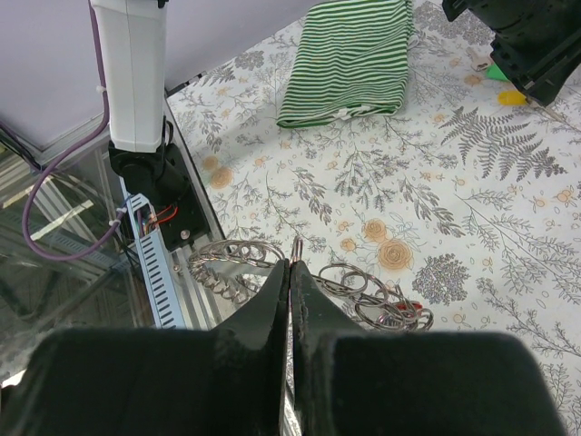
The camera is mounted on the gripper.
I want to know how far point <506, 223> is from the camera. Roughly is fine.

0.41 meters

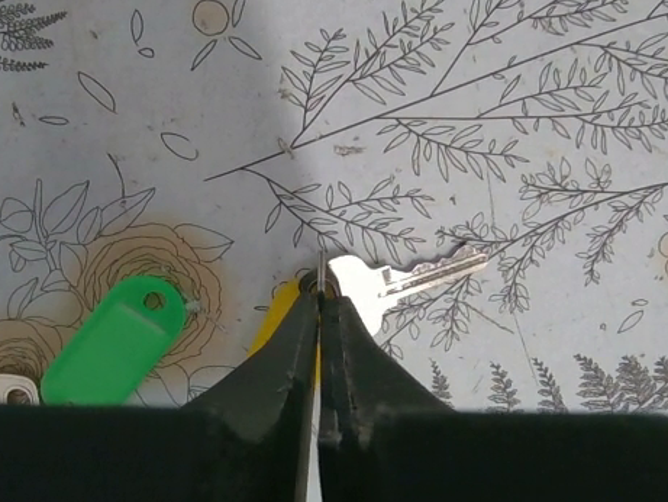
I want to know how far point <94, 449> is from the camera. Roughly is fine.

0.03 meters

